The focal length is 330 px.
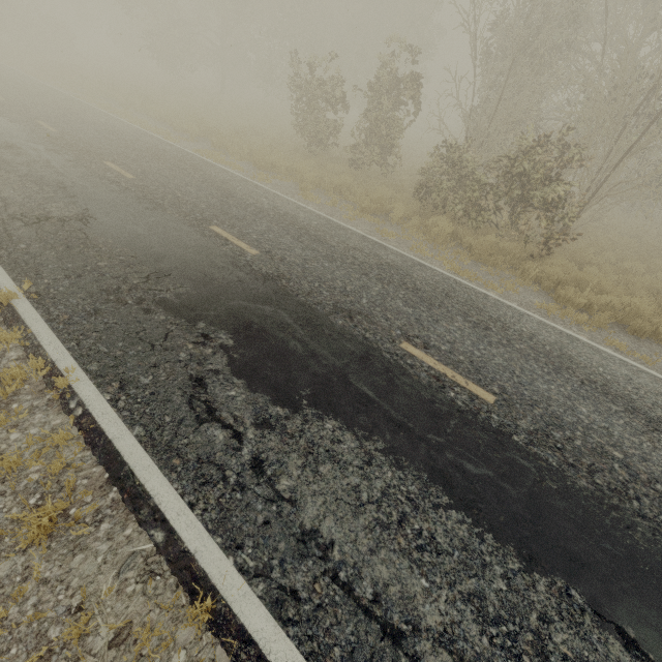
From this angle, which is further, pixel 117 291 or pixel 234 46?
pixel 234 46

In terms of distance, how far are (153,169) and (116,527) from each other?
10062mm

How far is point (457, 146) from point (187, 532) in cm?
1355

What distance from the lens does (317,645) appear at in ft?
7.68

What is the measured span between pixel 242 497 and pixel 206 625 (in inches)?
34.7

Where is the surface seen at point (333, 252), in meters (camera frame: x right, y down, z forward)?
(0.06, -1.77, 7.49)

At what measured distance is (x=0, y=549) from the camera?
2561mm

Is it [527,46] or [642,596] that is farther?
[527,46]

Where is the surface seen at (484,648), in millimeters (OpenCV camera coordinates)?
(1146, 2365, 2469)

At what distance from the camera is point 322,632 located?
7.87 ft

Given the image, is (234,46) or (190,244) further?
(234,46)

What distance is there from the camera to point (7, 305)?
445cm

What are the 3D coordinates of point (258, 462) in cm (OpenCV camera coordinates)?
(-72, 131, 329)

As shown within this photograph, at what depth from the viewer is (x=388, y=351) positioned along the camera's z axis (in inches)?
196

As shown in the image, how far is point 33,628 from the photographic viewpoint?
7.44ft

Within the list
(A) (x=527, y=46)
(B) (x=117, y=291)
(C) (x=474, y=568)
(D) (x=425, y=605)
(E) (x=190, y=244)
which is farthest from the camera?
(A) (x=527, y=46)

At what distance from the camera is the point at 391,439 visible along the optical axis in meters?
3.75

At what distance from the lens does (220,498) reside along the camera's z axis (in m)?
2.99

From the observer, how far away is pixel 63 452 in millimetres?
3176

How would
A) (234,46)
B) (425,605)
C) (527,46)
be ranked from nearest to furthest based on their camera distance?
(425,605) → (527,46) → (234,46)

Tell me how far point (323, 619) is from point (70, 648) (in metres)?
1.71
